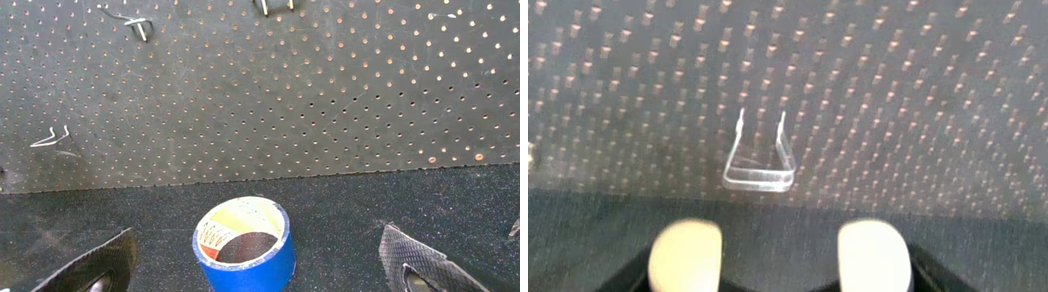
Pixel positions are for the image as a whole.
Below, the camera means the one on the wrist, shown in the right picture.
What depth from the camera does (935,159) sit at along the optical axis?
0.308 metres

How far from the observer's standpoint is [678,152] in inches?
11.73

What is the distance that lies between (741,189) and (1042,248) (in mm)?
294

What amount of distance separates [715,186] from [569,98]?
14.2cm

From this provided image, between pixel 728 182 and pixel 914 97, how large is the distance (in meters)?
0.171

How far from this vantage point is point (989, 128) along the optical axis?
0.274 metres

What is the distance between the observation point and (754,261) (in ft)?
1.066

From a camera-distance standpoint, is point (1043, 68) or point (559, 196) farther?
point (559, 196)

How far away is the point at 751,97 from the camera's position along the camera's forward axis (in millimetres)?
247

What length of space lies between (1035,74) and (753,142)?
18.5cm

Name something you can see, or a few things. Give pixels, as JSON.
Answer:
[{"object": "empty wire hook", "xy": [759, 158]}]

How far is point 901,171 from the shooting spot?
32.4cm

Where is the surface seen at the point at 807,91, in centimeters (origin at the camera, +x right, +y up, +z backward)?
(1.2, 3.4, -24.1)

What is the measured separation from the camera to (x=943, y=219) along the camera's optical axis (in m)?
0.377

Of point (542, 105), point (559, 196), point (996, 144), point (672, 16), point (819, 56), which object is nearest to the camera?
point (672, 16)

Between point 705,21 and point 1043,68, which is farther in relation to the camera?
point 1043,68

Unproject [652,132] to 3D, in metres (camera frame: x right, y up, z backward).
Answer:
(-0.099, 0.010, -0.276)

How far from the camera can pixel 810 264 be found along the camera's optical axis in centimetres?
33.3
